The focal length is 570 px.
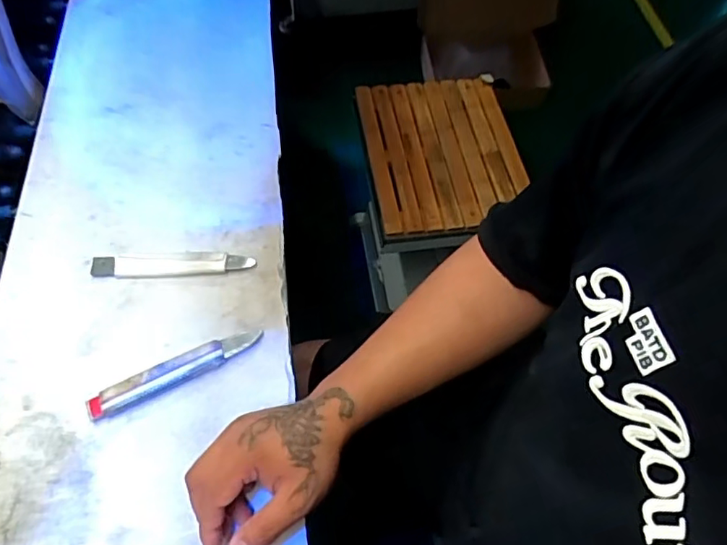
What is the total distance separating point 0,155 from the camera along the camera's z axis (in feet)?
2.412

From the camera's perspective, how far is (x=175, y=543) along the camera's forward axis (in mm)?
466

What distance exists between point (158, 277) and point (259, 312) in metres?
0.115

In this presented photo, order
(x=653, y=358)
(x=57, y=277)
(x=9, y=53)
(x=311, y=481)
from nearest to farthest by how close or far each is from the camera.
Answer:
(x=653, y=358) < (x=311, y=481) < (x=57, y=277) < (x=9, y=53)

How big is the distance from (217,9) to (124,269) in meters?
0.450

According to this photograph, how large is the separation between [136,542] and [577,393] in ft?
1.225

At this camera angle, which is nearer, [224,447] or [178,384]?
[224,447]

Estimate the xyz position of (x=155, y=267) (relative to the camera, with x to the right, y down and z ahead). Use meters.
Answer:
(-0.218, -0.005, 0.595)

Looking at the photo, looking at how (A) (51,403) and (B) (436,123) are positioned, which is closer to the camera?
(A) (51,403)

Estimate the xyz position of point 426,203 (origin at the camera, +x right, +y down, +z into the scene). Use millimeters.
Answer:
(109, -119, 979)

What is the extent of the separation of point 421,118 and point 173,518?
828mm

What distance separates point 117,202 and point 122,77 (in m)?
0.226

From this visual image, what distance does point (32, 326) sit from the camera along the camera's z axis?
22.15 inches

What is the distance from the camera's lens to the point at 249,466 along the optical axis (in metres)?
0.425

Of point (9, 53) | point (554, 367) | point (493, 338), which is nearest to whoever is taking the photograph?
point (554, 367)

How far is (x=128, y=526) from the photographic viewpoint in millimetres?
473

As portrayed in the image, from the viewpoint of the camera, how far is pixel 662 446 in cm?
27.1

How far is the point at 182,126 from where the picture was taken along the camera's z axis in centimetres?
72.4

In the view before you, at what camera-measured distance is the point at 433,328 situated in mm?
478

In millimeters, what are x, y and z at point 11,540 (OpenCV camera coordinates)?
(-289, 219, 464)

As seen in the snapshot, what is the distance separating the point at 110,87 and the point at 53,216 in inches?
8.67

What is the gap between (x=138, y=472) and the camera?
49.7cm

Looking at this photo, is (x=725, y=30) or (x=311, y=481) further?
(x=311, y=481)
